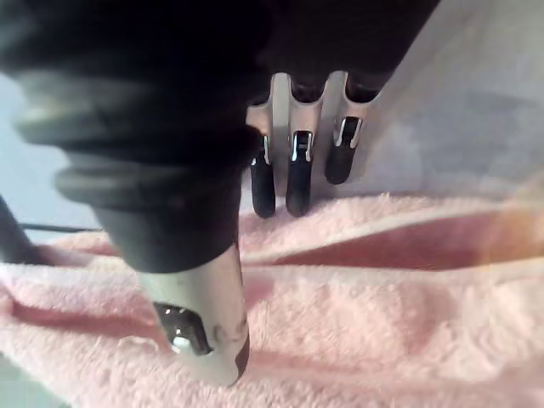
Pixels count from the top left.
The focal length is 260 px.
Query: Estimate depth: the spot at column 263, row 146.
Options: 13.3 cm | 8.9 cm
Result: 13.3 cm
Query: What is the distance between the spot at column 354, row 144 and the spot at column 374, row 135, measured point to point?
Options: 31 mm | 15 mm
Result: 15 mm
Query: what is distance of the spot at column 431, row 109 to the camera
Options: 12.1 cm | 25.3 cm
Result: 12.1 cm
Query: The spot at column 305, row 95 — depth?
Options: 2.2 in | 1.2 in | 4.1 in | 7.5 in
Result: 4.1 in
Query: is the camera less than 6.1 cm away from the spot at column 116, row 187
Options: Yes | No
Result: Yes
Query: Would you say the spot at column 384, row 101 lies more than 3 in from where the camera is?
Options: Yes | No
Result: Yes
